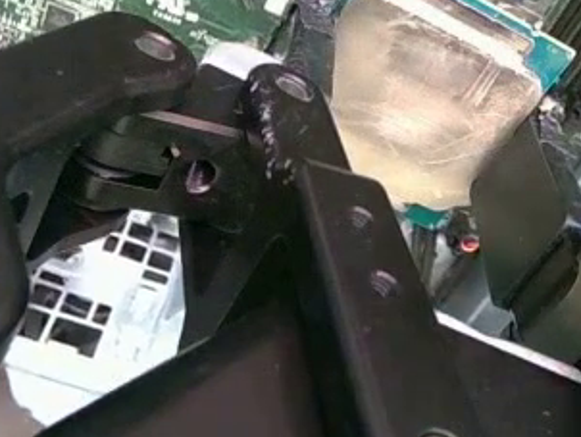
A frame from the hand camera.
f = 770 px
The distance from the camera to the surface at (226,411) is 6.8cm.
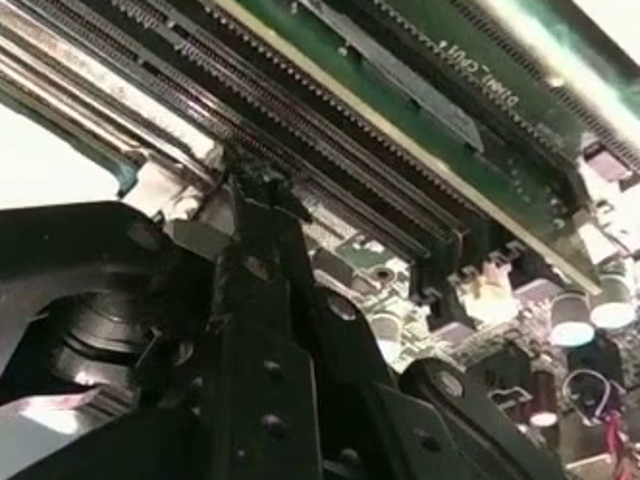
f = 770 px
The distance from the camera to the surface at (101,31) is 13.4cm.
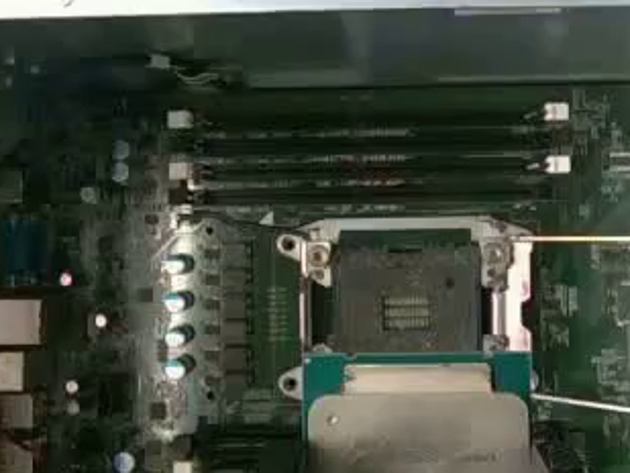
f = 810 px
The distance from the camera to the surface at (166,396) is 33.6cm.
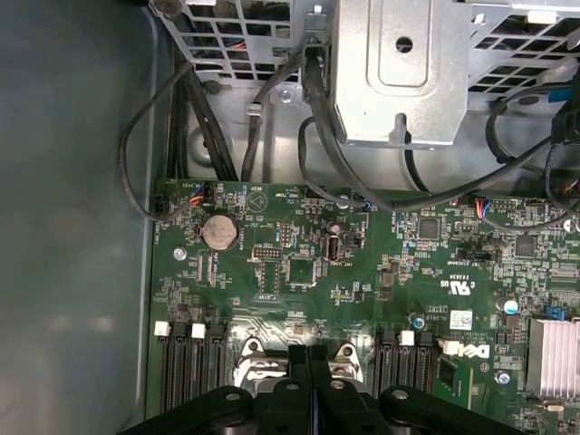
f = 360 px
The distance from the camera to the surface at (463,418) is 9.2cm.
